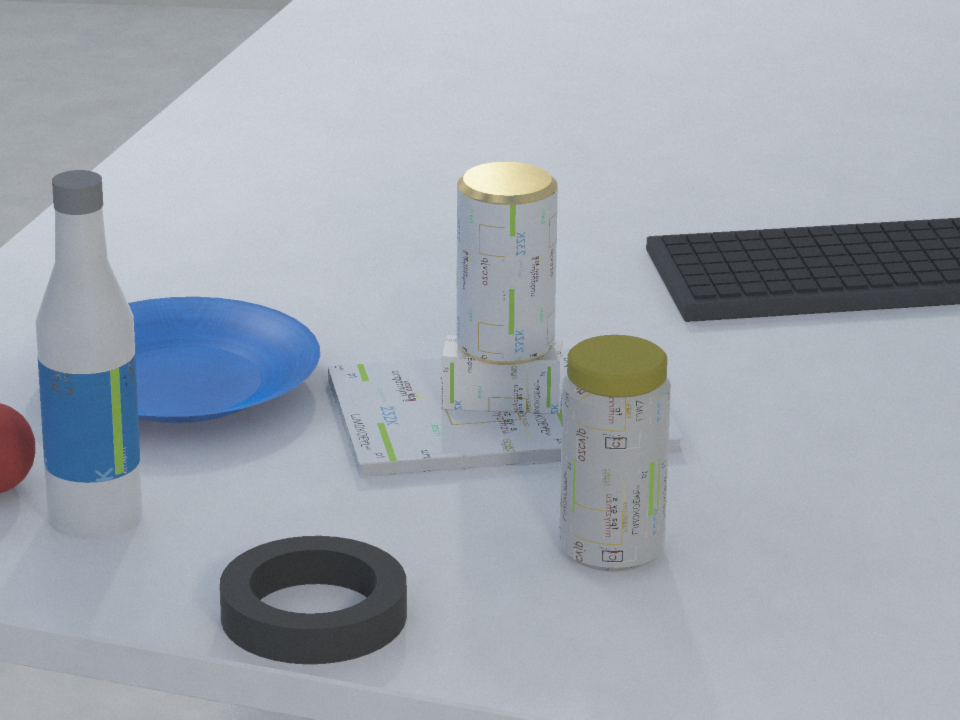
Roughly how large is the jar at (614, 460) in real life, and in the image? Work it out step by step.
Actual size ≈ 14.4 cm
Opposite edges: (612, 570), (617, 335)
Size in pixels = √((617 − 612)² + (570 − 335)²) = 235 px
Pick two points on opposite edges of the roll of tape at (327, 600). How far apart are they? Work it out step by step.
Actual size ≈ 11.0 cm
Opposite edges: (220, 600), (406, 600)
Size in pixels = 406 − 220 = 186 px
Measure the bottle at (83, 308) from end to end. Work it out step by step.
Actual size ≈ 23.6 cm
Opposite edges: (76, 170), (95, 538)
Size in pixels = √((95 − 76)² + (538 − 170)²) = 368 px
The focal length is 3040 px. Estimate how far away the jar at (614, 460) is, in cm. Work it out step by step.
Depth = focal length × actual size / size in pixels = 3040 × 14.4 / 235 = 186.3 cm
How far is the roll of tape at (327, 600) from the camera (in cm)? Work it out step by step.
Depth = focal length × actual size / size in pixels = 3040 × 11.0 / 186 = 179.8 cm
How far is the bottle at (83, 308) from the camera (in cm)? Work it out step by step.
Depth = focal length × actual size / size in pixels = 3040 × 23.6 / 368 = 195.0 cm
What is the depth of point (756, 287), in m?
2.22
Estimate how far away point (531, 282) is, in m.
1.99
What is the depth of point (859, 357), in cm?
215.0
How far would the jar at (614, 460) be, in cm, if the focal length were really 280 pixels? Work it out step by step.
Depth = focal length × actual size / size in pixels = 280 × 14.4 / 235 = 17.2 cm
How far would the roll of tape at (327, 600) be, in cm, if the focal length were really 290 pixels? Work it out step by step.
Depth = focal length × actual size / size in pixels = 290 × 11.0 / 186 = 17.2 cm
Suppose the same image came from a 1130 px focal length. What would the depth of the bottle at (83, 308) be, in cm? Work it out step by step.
Depth = focal length × actual size / size in pixels = 1130 × 23.6 / 368 = 72.5 cm
